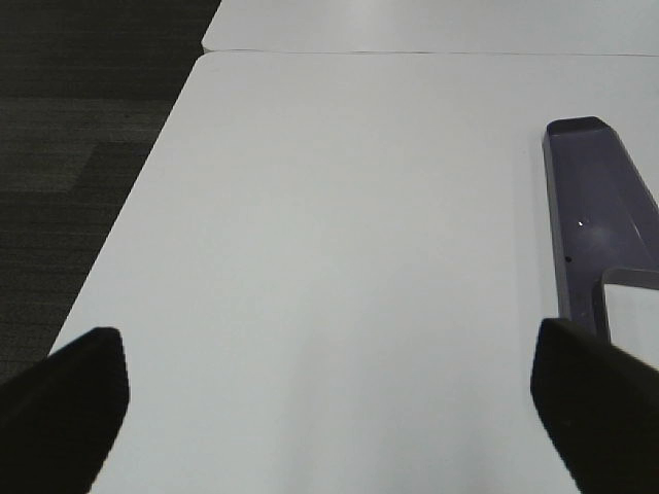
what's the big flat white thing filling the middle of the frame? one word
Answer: Table
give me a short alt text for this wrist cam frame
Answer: Mostly empty white tabletop, dark tray at right
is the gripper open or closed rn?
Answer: It's open, with the two black fingers spread wide apart.
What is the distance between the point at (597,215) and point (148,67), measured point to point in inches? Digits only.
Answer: 73.5
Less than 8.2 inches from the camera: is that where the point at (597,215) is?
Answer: Nope
